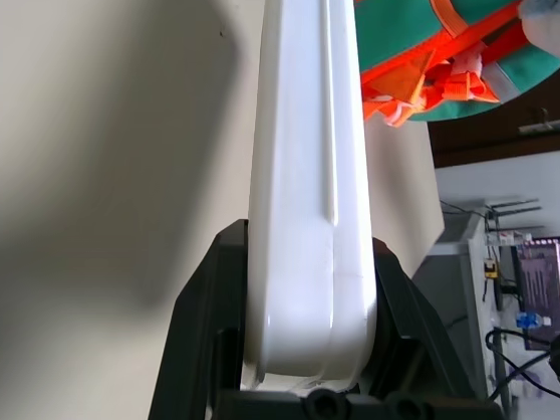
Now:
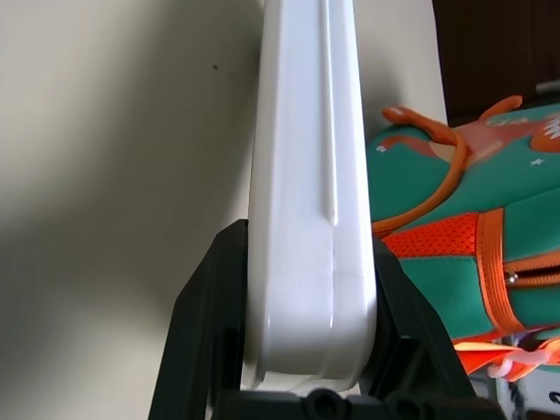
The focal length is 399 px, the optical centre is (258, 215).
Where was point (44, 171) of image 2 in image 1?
[84, 70]
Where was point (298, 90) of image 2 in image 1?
moved
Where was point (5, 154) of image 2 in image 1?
[58, 50]
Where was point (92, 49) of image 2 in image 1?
out of view
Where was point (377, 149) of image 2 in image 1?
hidden
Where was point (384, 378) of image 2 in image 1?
on the gripper
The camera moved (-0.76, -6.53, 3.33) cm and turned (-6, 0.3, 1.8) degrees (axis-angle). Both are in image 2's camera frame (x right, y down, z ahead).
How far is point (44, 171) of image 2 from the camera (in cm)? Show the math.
In image 1: (84, 70)
Lens distortion: small
With the camera's turn undone = (84, 70) rotated by (6, -0.3, -1.8) degrees = (68, 26)
Disparity in y = 26 − 171 = -145 px
Pixels from centre = 26 − 215 = -189 px
Depth = (focal length × move down − pixels from centre × move ahead) / disparity = (399 × (-6.53) − (-189) × 3.33) / (-145) = (-2605.47 − (-629.37)) / (-145) = -1976.1 / (-145) = 13.6 cm
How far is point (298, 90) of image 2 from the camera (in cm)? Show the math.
In image 1: it moved, so can't triangulate
Depth ≈ 11.1 cm
